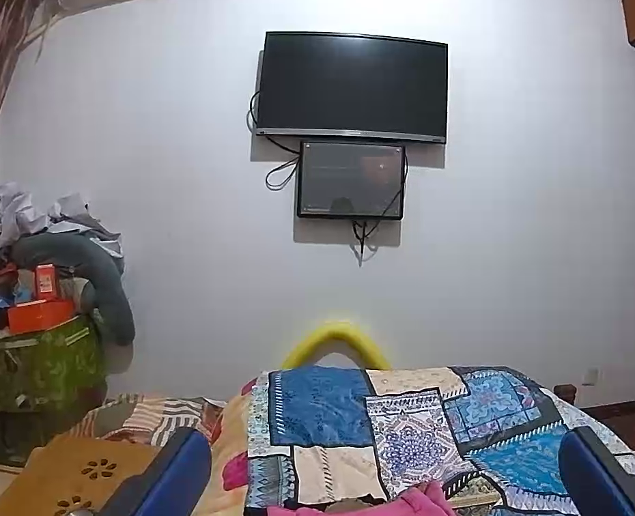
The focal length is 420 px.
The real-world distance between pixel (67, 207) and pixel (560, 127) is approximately 2.10 meters.
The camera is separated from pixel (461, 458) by 0.71 meters.
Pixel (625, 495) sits 0.08 meters from the camera.
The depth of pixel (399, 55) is 1.51 meters.
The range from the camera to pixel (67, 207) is 1.46 meters.
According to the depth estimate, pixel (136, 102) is 1.59 meters from the camera.
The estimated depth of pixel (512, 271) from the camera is 1.64 meters.
